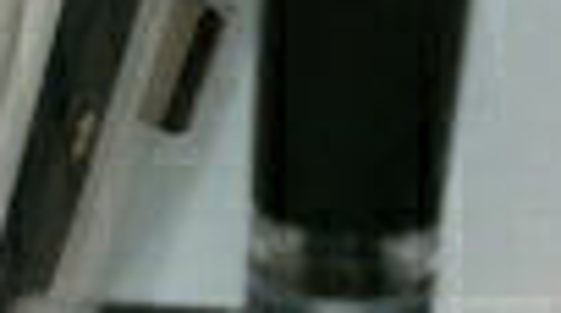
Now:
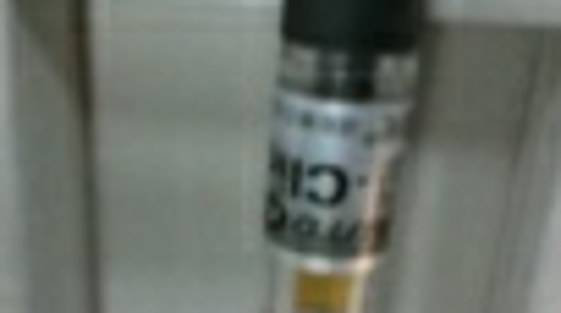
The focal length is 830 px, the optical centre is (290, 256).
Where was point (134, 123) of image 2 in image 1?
out of view
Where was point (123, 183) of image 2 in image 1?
out of view
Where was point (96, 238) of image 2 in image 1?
out of view
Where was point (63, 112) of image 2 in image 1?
out of view
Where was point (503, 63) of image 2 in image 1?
out of view
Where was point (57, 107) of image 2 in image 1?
out of view
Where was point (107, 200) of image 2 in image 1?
out of view
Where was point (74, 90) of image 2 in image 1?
out of view
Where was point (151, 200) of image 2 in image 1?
out of view
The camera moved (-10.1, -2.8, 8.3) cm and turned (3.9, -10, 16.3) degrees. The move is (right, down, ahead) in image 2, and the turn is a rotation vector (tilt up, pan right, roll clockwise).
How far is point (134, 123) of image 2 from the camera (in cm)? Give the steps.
In image 1: out of view, so can't triangulate
Depth by eye ≈ 9.8 cm
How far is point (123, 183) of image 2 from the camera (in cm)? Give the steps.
In image 1: out of view, so can't triangulate
Depth by eye ≈ 10.1 cm
